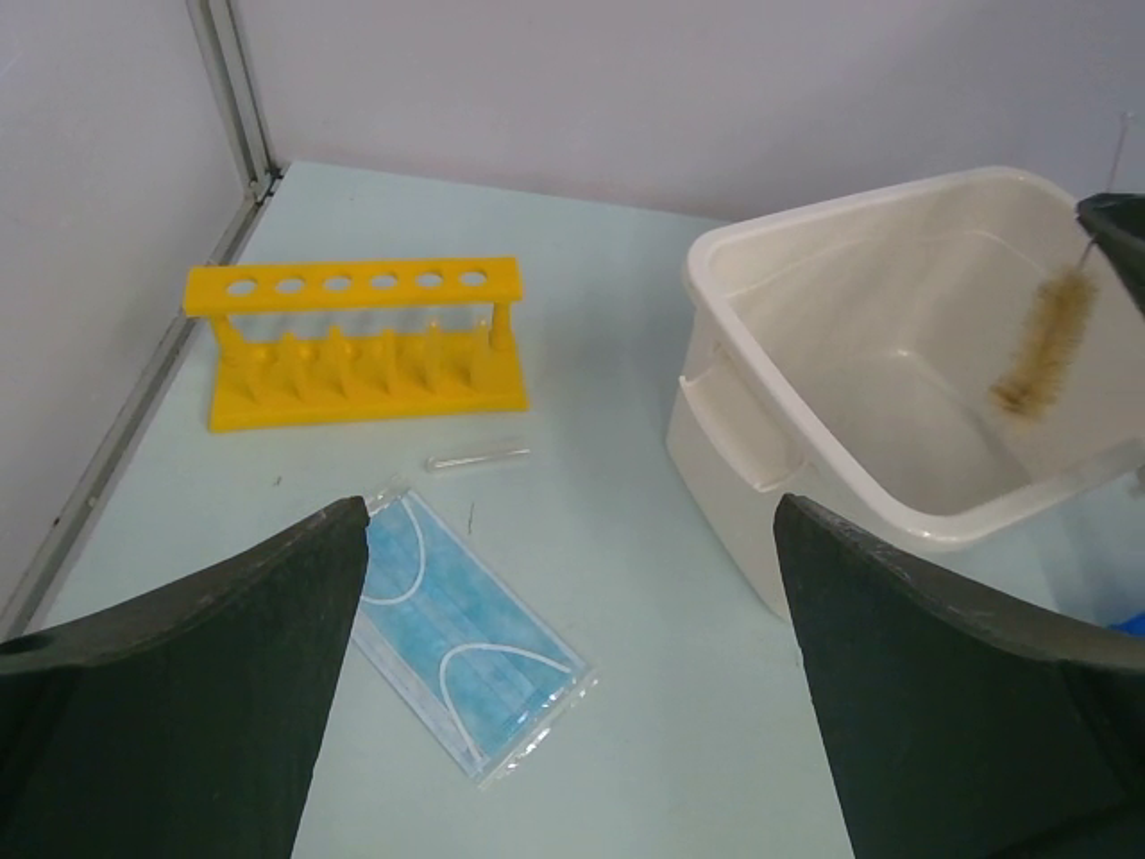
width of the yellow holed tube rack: 0.116 meters
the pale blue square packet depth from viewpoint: 0.431 meters
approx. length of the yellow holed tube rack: 0.217 meters
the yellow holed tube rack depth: 0.538 meters
